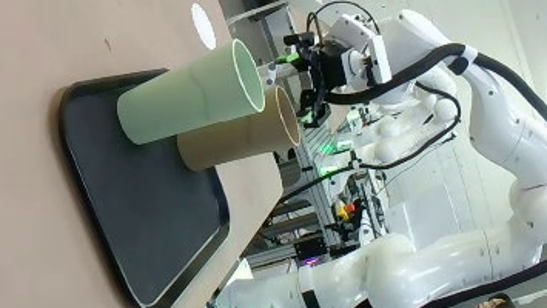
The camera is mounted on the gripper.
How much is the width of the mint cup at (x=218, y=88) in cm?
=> roughly 7.1 cm
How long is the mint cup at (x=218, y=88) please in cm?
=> roughly 17.1 cm
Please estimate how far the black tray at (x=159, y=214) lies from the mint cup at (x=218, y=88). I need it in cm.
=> roughly 17.8 cm
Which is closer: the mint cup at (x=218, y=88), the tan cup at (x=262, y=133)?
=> the mint cup
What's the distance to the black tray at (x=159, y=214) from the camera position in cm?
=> roughly 66.4 cm
